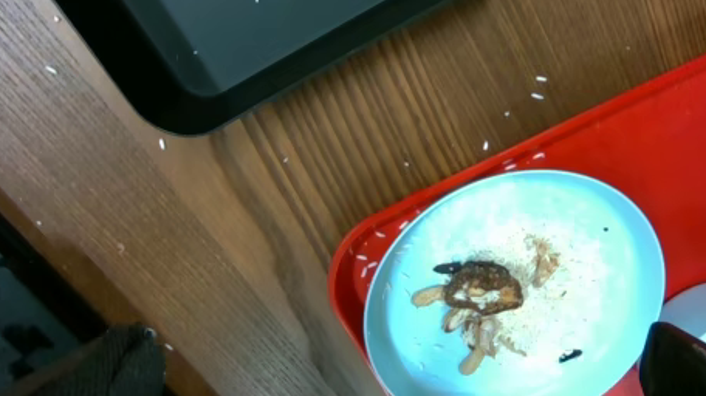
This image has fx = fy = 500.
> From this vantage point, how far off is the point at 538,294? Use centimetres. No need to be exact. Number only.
30
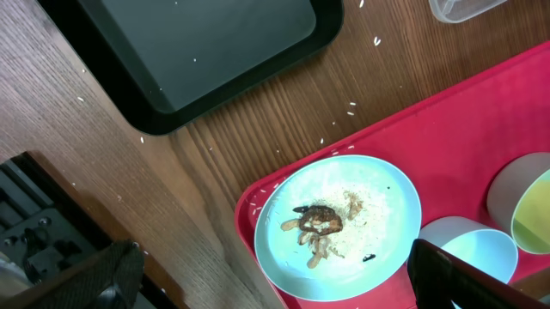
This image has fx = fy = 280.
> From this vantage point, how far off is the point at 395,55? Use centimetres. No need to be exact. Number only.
27
